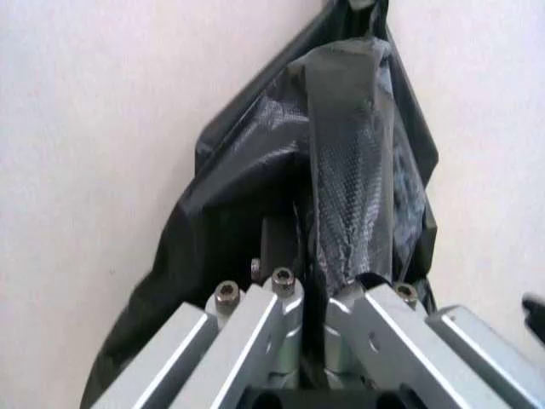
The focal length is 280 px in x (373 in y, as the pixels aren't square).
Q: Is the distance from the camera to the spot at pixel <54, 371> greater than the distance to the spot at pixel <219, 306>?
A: yes
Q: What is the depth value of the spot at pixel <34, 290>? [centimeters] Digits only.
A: 33.7
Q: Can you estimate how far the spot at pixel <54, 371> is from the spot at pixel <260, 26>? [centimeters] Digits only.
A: 45.7
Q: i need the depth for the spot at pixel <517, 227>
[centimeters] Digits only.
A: 46.0
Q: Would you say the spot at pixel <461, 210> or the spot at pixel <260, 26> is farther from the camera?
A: spot at pixel <461, 210>
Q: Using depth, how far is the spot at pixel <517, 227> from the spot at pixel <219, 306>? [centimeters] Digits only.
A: 56.7
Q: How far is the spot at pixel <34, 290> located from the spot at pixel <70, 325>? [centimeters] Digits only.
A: 5.9
